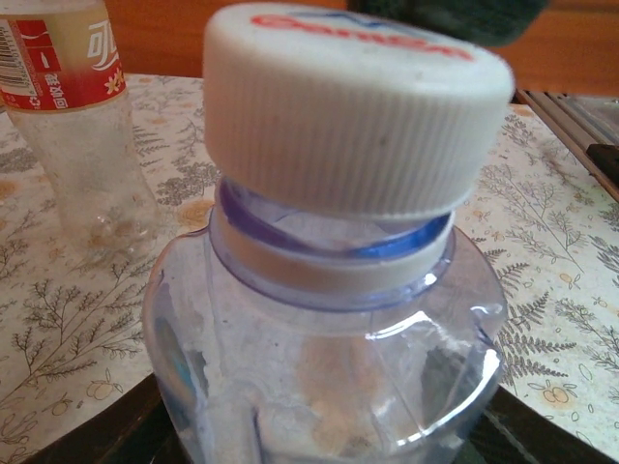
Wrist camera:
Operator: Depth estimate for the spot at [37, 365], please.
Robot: 0.208 metres.
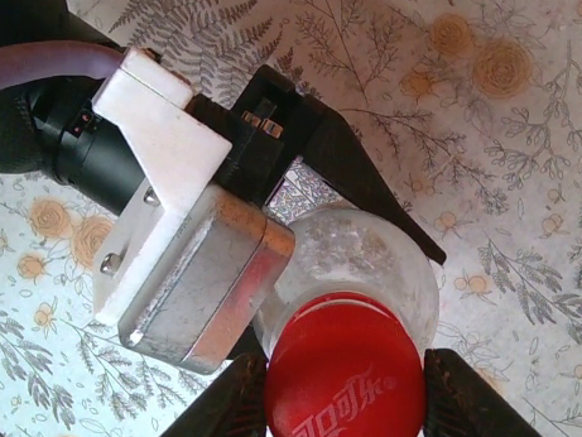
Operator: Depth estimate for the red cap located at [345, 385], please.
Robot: 0.089 metres.
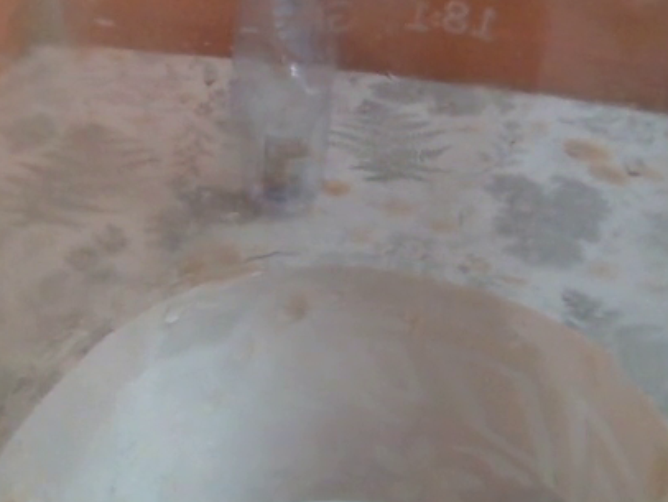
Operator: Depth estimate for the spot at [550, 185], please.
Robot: 0.460 metres.
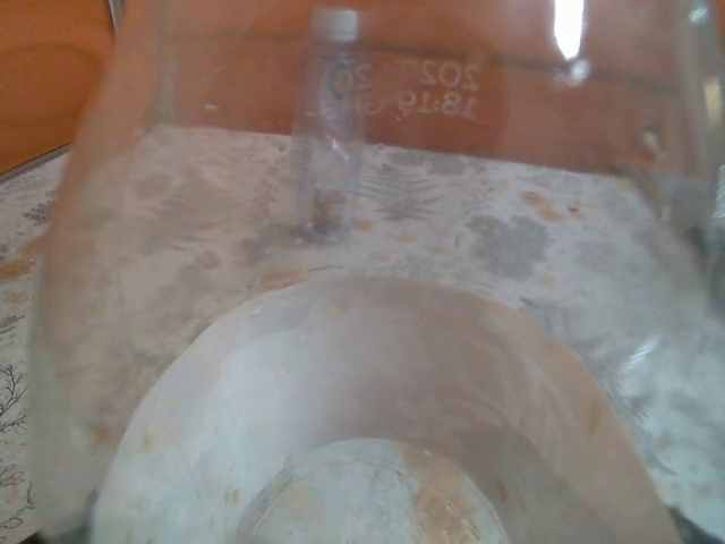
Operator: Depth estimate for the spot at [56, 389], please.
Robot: 0.244 metres.
